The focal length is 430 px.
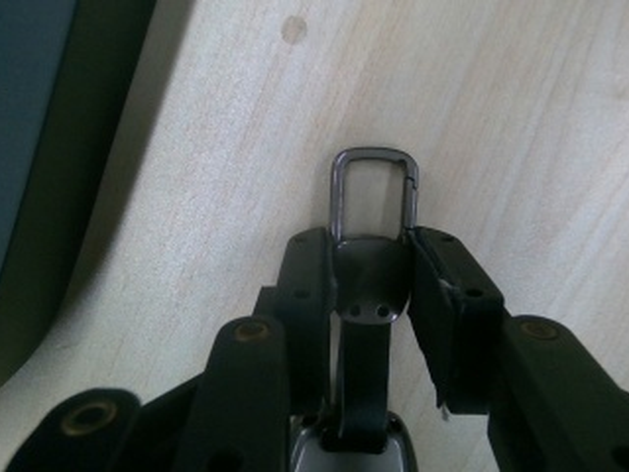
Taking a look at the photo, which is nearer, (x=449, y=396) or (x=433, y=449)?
(x=449, y=396)

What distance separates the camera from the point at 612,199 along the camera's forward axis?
0.359 ft

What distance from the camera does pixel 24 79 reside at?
102mm

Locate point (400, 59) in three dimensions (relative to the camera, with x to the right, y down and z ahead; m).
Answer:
(0.021, -0.043, 0.103)

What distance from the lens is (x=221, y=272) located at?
0.11 meters

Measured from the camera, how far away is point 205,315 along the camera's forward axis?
11.4 centimetres

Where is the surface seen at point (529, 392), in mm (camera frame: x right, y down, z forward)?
(31, 22, 59)

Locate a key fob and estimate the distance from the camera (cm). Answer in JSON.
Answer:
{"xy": [368, 284], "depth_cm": 8.7}

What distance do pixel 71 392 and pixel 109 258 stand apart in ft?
0.13

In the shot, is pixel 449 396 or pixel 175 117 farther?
pixel 175 117

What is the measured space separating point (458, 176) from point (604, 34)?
0.162ft

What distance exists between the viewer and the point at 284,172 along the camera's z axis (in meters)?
0.11

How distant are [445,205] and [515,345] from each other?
5.0cm

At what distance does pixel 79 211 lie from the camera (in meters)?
0.10

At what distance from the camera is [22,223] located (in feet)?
0.27

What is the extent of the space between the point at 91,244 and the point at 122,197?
15mm

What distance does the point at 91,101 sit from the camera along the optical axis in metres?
0.09

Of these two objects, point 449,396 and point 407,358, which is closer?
point 449,396
